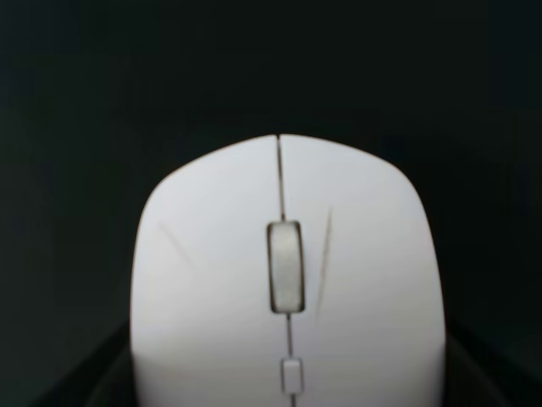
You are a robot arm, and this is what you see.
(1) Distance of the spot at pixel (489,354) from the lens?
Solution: 4.1 inches
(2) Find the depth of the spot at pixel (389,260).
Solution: 4.0 inches
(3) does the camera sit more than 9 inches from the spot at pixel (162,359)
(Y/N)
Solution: N
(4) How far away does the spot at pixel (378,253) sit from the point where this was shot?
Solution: 4.0 inches
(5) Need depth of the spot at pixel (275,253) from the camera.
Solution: 3.9 inches
